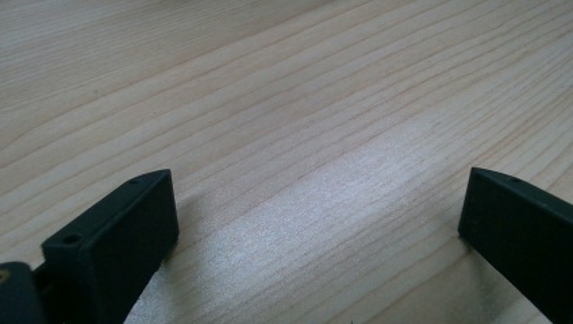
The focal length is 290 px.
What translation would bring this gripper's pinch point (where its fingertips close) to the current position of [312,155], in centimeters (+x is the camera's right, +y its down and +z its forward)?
(0.2, -1.0, 2.1)

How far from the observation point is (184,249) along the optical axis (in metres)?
0.116

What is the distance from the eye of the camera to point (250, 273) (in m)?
0.111

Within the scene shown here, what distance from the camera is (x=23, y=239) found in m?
0.119

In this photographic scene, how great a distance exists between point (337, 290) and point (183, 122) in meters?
0.104

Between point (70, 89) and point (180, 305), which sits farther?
point (70, 89)

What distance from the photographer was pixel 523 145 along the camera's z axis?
13.4cm

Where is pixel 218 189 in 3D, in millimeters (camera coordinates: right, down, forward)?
(-30, 12, 128)

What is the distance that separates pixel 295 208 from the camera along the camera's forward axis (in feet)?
0.402

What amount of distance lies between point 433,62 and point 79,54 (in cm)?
20.2

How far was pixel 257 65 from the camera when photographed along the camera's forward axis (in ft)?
0.529

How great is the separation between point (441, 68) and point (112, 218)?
0.166 m

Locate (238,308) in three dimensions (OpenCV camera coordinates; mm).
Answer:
(-17, 53, 106)

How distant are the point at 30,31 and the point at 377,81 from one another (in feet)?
0.705

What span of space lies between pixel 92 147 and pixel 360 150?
12.7cm

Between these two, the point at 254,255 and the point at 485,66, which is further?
the point at 485,66

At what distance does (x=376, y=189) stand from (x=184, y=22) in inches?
6.00

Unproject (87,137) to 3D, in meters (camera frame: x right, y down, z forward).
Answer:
(-0.097, -0.012, 0.142)

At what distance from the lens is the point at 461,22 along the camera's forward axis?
0.174 metres

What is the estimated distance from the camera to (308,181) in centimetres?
12.8

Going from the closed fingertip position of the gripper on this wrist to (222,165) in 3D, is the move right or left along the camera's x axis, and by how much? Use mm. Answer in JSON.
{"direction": "left", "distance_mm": 39}

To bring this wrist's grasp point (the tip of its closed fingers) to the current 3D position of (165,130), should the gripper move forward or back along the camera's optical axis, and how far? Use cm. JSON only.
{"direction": "forward", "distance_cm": 2.9}

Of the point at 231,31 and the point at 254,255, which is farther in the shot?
the point at 231,31

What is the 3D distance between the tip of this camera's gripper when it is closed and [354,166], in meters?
0.028

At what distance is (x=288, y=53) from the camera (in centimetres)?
16.5
